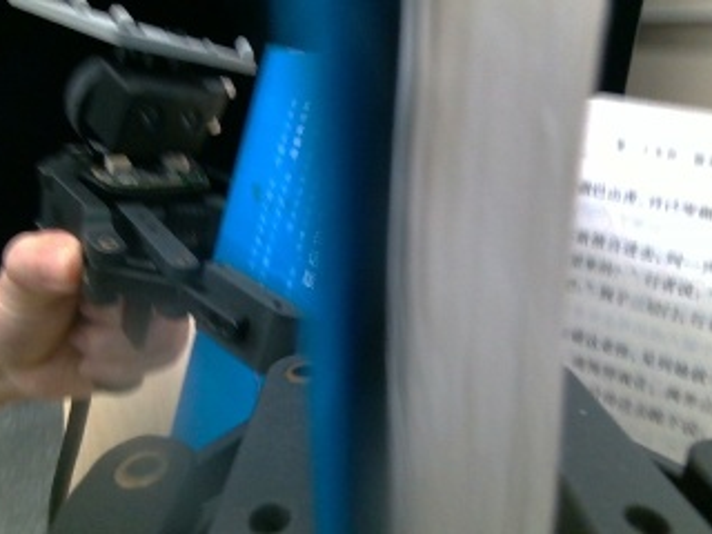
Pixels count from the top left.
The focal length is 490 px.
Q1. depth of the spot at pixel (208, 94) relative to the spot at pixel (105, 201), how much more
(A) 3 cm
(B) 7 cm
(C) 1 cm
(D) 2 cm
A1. (A)

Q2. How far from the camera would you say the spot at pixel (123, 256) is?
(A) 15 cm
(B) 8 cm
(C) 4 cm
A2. (A)

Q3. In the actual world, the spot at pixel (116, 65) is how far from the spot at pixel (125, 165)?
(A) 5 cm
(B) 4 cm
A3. (B)

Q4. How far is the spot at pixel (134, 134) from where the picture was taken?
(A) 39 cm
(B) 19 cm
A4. (B)

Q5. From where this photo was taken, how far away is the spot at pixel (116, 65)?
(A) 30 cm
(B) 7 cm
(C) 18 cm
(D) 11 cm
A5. (C)

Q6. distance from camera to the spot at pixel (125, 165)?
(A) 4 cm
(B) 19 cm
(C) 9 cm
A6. (B)

